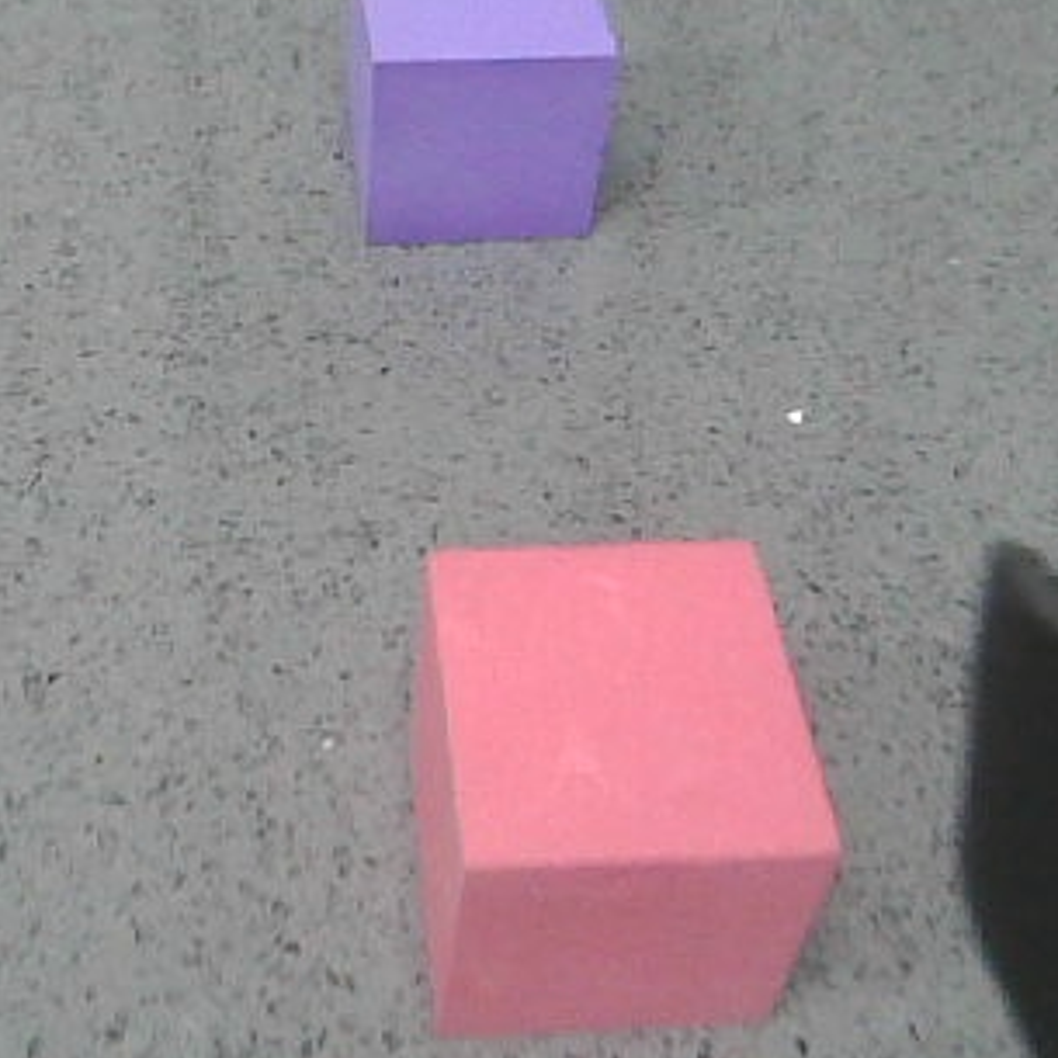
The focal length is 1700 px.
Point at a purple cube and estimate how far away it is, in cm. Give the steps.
Location: (483, 46)
Edge pixels: (352, 86), (616, 81)
Size in pixels = sqrt((616 - 352)^2 + (86 - 81)^2) = 264 px
True size ≈ 6.5 cm
Distance = focal length * true size / size in pixels = 1700 * 6.5 / 264 = 41.9 cm
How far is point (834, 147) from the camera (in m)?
0.488
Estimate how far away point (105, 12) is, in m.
0.520
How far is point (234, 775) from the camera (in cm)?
33.4
